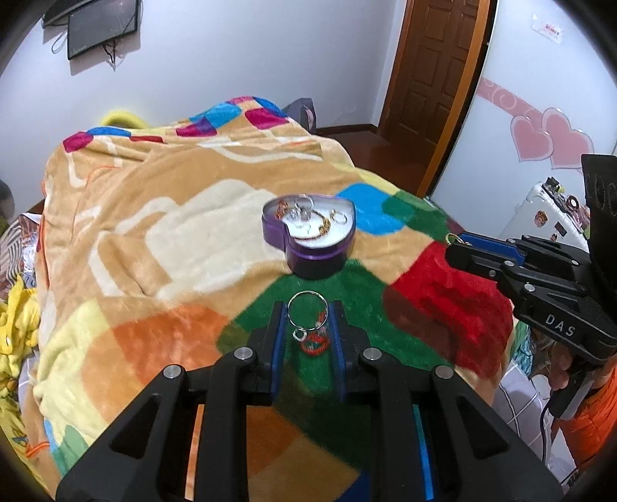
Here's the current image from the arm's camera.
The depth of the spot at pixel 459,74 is 106.1 centimetres.
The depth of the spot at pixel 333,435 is 11.8 centimetres.
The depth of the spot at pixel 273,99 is 132.6 centimetres.
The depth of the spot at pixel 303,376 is 15.3 centimetres.
